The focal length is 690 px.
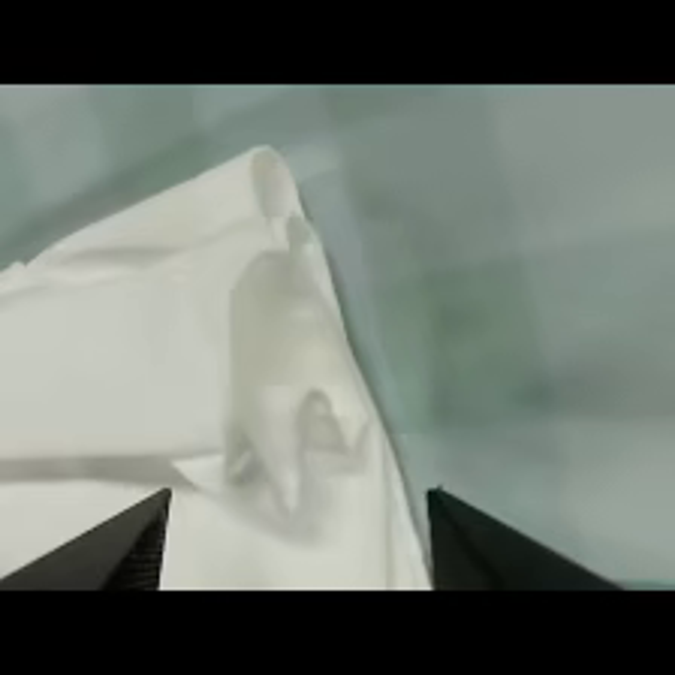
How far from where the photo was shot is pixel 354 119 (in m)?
0.17

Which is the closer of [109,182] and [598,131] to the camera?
[598,131]

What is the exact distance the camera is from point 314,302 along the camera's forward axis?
0.19m

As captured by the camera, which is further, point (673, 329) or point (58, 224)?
point (58, 224)

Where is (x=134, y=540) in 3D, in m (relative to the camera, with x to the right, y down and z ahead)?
(-0.037, 0.038, 0.160)

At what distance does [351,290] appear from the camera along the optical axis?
0.19m

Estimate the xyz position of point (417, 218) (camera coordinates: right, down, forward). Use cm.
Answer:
(3.1, -3.9, 17.3)

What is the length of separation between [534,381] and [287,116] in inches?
3.69

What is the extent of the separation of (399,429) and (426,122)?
80mm

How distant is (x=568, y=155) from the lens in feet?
0.50

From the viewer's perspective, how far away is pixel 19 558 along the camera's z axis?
0.967 ft

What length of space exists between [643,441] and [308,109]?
11.6cm

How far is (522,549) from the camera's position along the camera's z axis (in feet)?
0.50

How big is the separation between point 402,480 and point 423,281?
0.06 metres

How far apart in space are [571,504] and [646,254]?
63mm

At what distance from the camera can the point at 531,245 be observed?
6.32 inches

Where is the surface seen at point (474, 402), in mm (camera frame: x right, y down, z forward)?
(47, 7, 178)

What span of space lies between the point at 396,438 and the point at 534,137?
0.278 feet

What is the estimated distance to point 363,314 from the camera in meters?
0.19

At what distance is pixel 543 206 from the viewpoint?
0.515 ft
